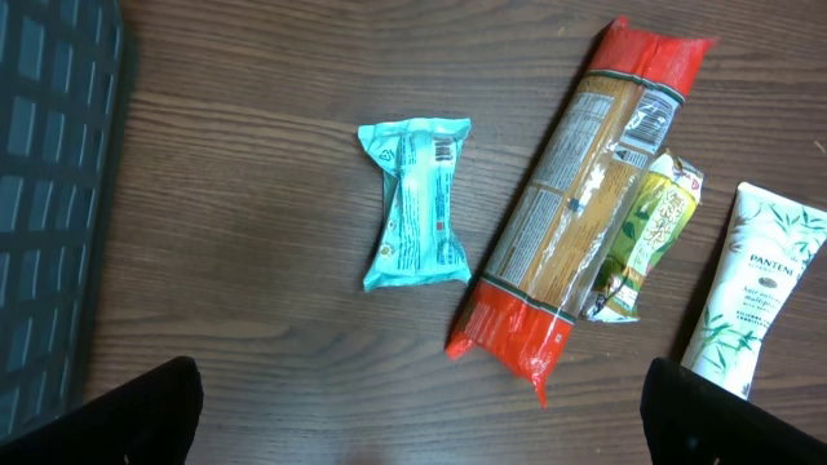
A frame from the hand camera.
Measure the sideways offset of the green tea packet seen at [662, 211] from the jaws. I need it in centimetres.
Answer: 18.4 centimeters to the right
Give me the fingertip distance to the teal packet seen at [411, 146]. I need it in centimetres.
Answer: 22.9 centimeters
Operator check: the red-ended packet seen at [526, 301] left or right of TCP?
Answer: Right
how much further does the gripper need to advance to be level with the green tea packet seen at [662, 211]
I need it in centimetres.
Answer: 21.6 centimeters
In this picture, the white tube seen at [777, 233] is left of the gripper or right?
Answer: Right
Along the direction of approach, how far does the white tube seen at [777, 233] lie ahead of the tips? I need it in centimetres.
Answer: 23.7 centimeters
